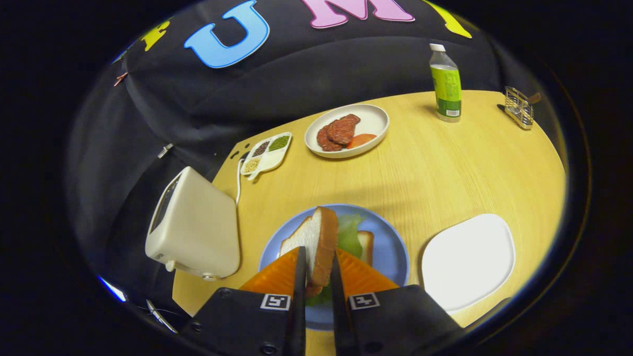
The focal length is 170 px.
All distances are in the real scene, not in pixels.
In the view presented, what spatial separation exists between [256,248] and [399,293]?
26.7 cm

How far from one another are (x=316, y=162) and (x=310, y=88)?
349mm

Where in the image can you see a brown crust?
(325, 247)

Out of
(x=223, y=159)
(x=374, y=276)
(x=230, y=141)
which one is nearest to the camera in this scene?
(x=374, y=276)

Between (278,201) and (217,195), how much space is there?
13.2cm

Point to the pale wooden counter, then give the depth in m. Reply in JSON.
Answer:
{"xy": [440, 165], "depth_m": 0.231}

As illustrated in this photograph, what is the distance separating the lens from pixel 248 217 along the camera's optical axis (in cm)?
33.4

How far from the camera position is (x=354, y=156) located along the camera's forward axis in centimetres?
33.2

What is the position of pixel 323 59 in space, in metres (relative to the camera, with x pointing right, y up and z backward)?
(0.018, 0.431, -0.419)

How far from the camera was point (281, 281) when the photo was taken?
85 millimetres

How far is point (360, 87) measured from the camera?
49.1 centimetres

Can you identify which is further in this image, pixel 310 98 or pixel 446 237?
pixel 310 98

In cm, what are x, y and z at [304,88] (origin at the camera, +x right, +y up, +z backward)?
(-4.2, 35.5, -51.7)

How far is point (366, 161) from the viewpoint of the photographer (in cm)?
31.1

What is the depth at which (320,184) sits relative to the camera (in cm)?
31.7

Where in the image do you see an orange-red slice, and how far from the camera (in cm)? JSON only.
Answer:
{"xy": [361, 140], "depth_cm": 33.9}

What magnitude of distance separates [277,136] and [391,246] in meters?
0.467

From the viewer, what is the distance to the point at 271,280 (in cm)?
8.5

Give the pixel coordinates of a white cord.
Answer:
(238, 181)

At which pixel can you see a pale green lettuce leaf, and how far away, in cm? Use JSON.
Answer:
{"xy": [349, 233], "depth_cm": 20.0}

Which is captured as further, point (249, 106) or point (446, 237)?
point (249, 106)

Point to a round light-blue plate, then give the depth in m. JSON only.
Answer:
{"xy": [390, 250], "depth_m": 0.179}

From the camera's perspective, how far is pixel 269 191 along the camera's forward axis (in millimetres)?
366
